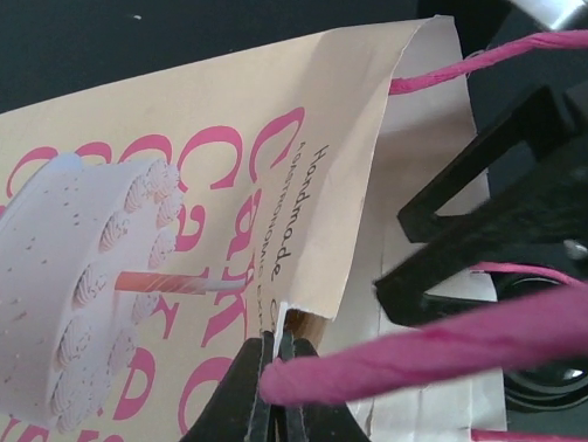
> what is distance of the spot at pixel [145, 39] to the camera
In cm, please.
approx. 43.9 centimetres
> Of the two, the spot at pixel [253, 11] and the spot at pixel [454, 312], which one is farther back?
the spot at pixel [253, 11]
> I want to know how far the spot at pixel [200, 73] is from the spot at pixel [250, 102]. In cm, please.
approx. 4.3 centimetres
> Judge whether the spot at pixel [132, 59] lies more than 21 centimetres away from the camera. Reply YES or NO.
YES
> How far away does the spot at pixel [250, 102] sit from the point where this was shot, in cm?
approx. 18.5 centimetres
> Need depth of the spot at pixel [467, 229] from the camera. In cm, please.
approx. 12.6 centimetres
